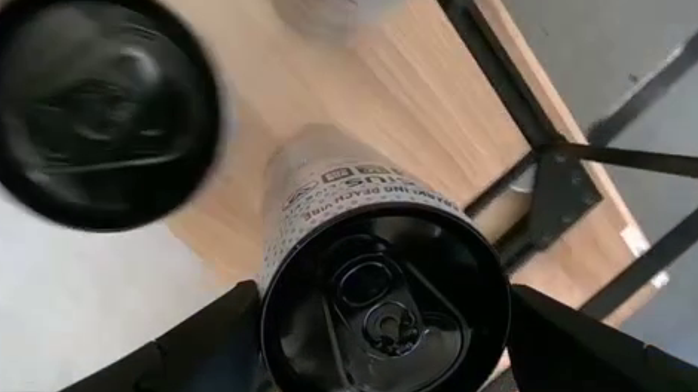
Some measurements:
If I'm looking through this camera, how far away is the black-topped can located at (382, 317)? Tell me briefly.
Somewhere near 9.4 cm.
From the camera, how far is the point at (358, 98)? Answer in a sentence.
I'd say 27.7 cm.
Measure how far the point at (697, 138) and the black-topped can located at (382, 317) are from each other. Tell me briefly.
approx 166.5 cm
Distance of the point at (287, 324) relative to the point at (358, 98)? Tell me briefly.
Roughly 20.0 cm.
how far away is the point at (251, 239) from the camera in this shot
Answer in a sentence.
The point at (251, 239) sits about 27.7 cm away.
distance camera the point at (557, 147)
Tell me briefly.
Looks like 30.8 cm.
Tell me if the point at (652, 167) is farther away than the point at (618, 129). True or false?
false
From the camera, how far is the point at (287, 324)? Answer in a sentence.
The point at (287, 324) sits about 9.4 cm away.
